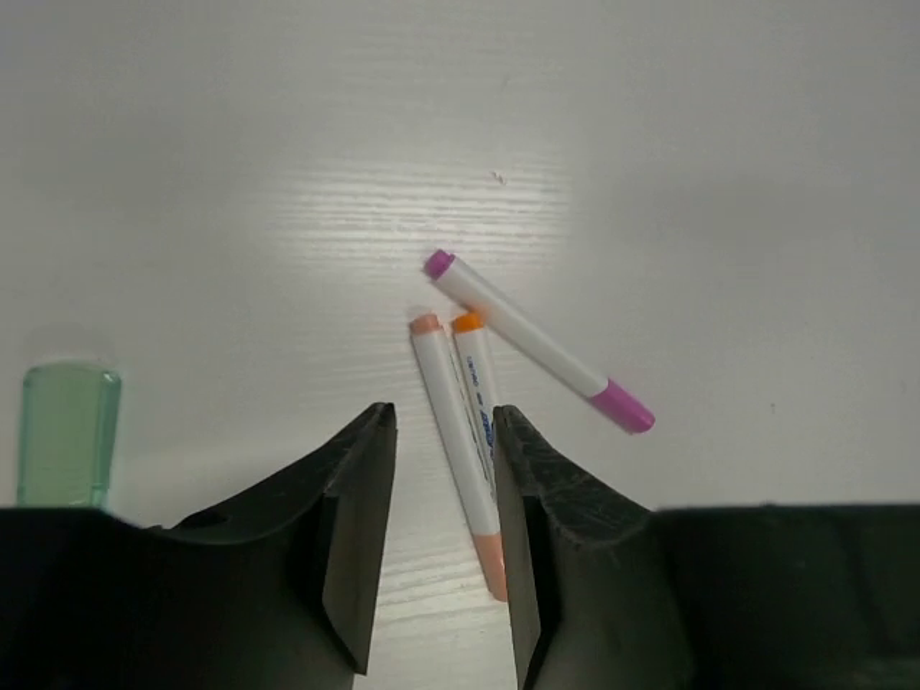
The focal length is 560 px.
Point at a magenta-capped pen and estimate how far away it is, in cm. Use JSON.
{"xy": [536, 342], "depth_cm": 23.7}
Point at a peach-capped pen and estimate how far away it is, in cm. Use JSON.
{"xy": [456, 449], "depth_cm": 22.7}
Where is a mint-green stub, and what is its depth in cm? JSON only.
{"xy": [66, 433], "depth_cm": 18.3}
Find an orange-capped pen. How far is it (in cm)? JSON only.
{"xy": [473, 375], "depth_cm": 22.9}
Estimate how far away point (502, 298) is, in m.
0.231
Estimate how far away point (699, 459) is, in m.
0.266
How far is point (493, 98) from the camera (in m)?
0.238
